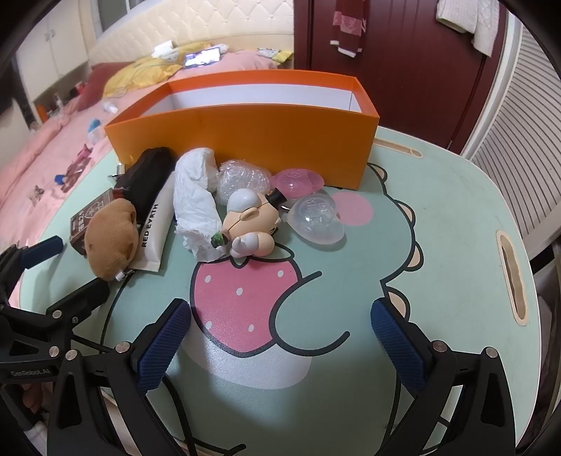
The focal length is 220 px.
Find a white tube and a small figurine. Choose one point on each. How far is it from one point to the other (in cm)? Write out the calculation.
White tube: pixel (154, 230), depth ≈ 13.1 cm
Small figurine: pixel (252, 219), depth ≈ 11.7 cm
Difference across the image ≈ 7.1 cm
Depth difference = 13.1 - 11.7 = 1.4 cm
Distance = √(difference across the image² + depth difference²) = √(7.1² + 1.4²) = 7.2 cm
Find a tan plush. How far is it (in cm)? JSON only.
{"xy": [112, 233], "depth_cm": 10.8}
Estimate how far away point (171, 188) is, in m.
0.148
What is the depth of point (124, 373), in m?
0.048
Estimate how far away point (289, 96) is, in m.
0.220
